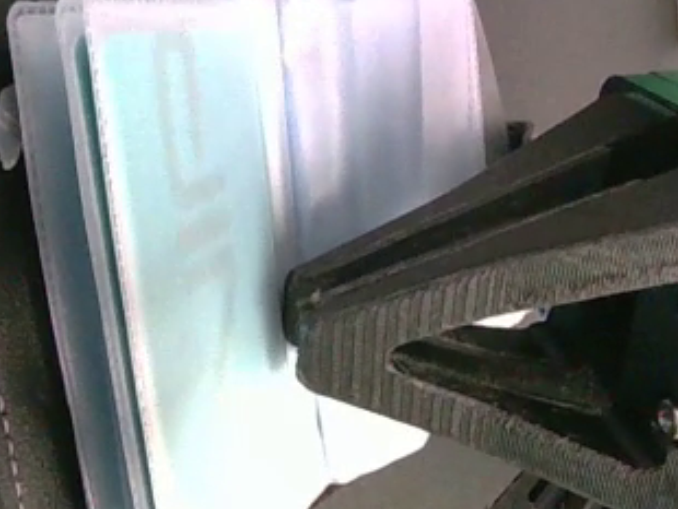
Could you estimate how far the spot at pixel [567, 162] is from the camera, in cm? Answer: Around 15.7 cm.
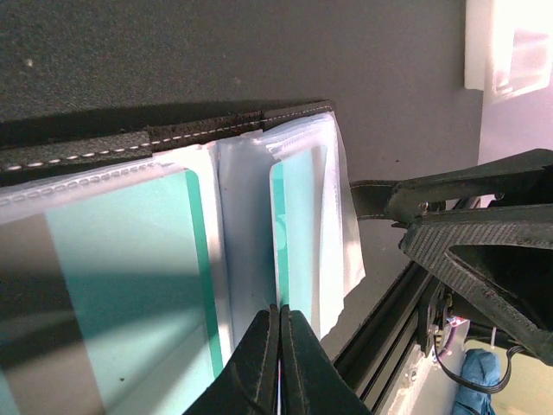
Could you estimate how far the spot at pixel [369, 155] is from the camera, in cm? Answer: Around 19.5 cm.
